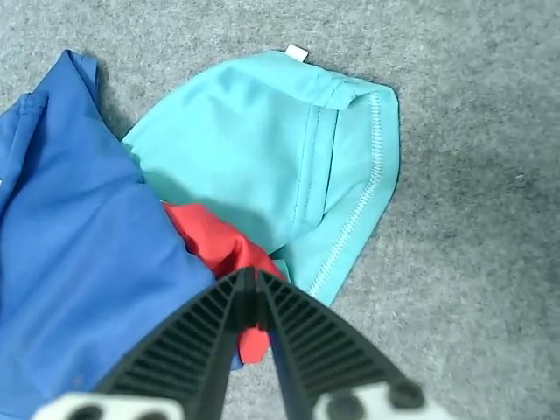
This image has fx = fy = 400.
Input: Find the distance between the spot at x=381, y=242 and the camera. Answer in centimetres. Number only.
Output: 23
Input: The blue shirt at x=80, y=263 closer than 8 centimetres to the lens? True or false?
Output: False.
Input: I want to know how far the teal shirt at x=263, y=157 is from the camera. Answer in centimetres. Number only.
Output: 22
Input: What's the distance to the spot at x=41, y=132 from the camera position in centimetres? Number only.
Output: 23
